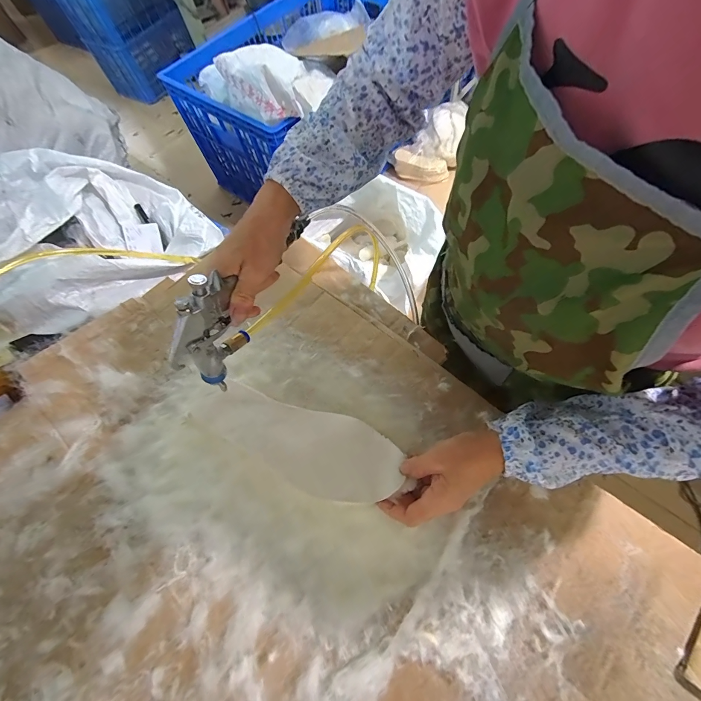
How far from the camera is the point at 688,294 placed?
15.8 cm

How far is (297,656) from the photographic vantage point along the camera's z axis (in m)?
0.312

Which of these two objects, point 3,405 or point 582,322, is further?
point 3,405

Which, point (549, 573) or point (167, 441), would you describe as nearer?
point (549, 573)

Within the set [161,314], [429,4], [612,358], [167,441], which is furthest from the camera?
[161,314]

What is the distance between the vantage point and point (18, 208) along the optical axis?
0.642 metres

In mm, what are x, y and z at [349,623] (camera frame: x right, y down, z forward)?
(-1, 268, 325)

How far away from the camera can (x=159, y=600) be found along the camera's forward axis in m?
0.326

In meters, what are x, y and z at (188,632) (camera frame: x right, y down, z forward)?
(-0.152, 0.264, 0.311)

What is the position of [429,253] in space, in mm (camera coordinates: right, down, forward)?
(236, -290, 988)

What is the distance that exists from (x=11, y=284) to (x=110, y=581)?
1.670 ft

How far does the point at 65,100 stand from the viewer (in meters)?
0.909

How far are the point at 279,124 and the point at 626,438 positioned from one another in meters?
1.248

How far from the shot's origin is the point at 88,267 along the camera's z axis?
0.563 metres

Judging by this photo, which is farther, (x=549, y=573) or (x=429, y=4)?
(x=549, y=573)

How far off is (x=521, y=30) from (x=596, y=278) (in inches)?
5.71

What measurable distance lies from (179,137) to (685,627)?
2630 mm

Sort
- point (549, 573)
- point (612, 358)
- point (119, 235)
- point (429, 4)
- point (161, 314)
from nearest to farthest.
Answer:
point (612, 358)
point (429, 4)
point (549, 573)
point (161, 314)
point (119, 235)

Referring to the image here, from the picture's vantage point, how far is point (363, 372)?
442mm

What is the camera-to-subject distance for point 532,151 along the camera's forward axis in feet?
0.609

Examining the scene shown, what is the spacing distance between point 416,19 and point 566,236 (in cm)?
21.7

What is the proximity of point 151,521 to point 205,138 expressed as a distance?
5.465 ft

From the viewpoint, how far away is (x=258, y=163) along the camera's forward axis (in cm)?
128.5
